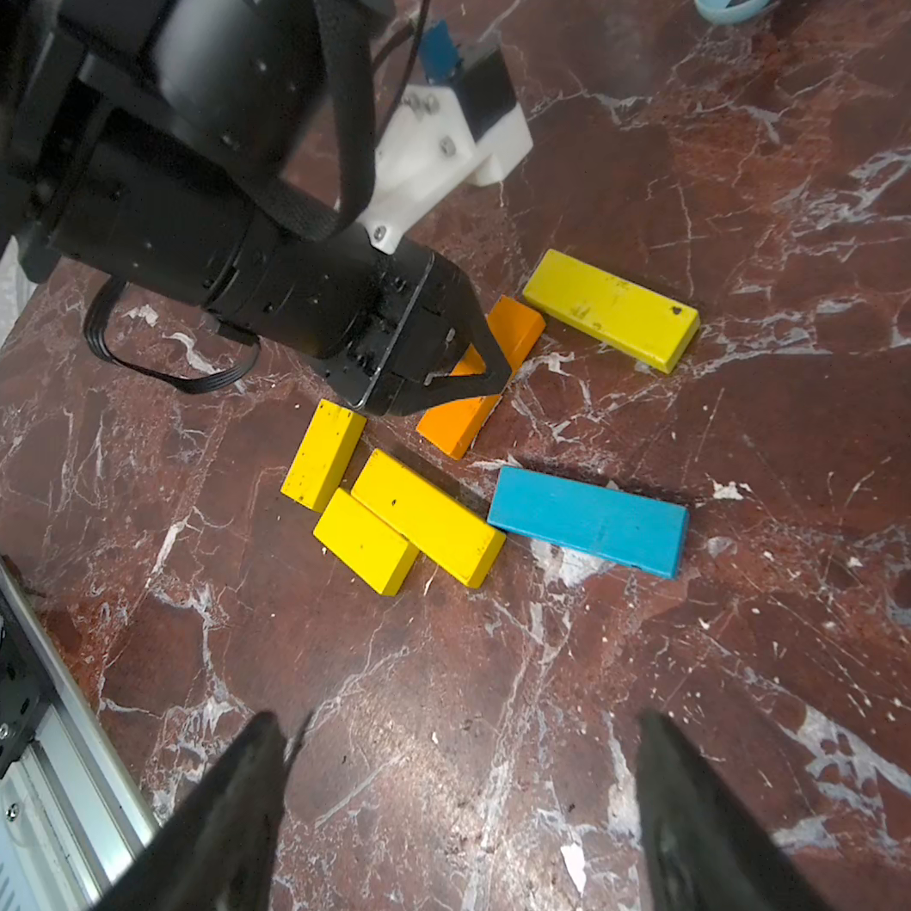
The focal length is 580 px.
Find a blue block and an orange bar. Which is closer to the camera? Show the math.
Blue block: pixel (614, 526), depth ≈ 26.3 cm
Orange bar: pixel (453, 429), depth ≈ 31.8 cm
Depths: 26.3 < 31.8
Closer to the camera: blue block
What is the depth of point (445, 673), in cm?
29.4
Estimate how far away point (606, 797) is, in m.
0.245
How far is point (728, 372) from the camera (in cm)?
27.5
